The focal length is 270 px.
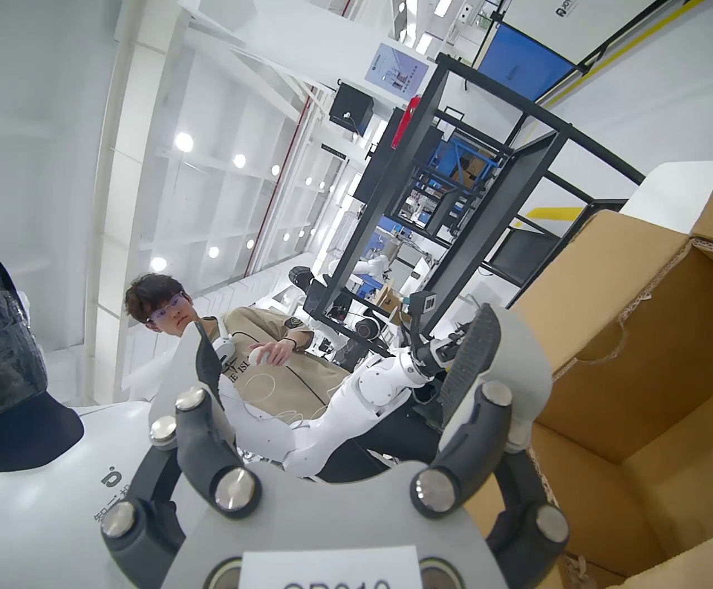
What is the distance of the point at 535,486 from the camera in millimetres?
70

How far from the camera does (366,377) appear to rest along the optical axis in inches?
21.13

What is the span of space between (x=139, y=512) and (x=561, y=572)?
0.262m

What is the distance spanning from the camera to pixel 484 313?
0.094 metres

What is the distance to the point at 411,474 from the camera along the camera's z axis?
0.198 feet

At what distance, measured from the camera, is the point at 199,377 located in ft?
0.289

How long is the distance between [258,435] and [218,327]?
1.715ft

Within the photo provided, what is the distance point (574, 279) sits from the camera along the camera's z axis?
0.867 feet

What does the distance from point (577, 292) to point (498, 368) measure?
26.2 centimetres

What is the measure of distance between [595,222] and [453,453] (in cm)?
31.3

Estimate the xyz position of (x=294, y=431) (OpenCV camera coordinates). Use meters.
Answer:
(-0.131, 0.341, 0.654)

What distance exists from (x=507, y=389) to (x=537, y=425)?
30.2 centimetres

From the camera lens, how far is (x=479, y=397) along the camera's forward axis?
0.073 meters

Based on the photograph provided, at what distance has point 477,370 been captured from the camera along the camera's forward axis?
83 mm

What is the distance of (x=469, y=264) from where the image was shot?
717mm

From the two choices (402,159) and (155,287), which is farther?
(155,287)

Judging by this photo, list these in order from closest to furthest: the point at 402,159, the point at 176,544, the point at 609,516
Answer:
the point at 176,544
the point at 609,516
the point at 402,159

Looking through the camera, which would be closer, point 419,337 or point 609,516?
point 609,516

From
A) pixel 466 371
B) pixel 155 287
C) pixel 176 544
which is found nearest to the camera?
pixel 176 544

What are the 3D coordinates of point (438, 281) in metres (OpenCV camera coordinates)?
(0.306, -0.028, 0.918)

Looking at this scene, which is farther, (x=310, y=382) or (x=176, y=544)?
(x=310, y=382)

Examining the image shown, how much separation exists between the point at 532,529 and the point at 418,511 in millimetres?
32

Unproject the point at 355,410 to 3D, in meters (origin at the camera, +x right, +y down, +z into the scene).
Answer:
(0.012, 0.244, 0.550)
